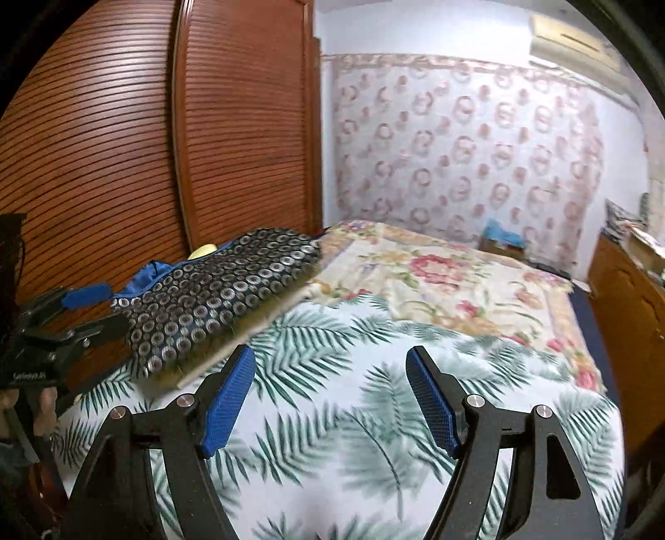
The distance from the camera to the point at (408, 136) comes out to 176.4 centimeters.
Between the point at (518, 144) and the point at (159, 187), the nearer to the camera turns out to be the point at (159, 187).
The picture puts the point at (239, 494) at a depth of 19.2 centimeters.
The camera sees the point at (203, 217) at a depth of 90.1 centimeters.
Measured in 3D, the distance from the point at (408, 136) to the point at (159, 187) is 183.6 centimeters.
In camera coordinates, the point at (249, 336) has a depth of 43.3 centimeters.
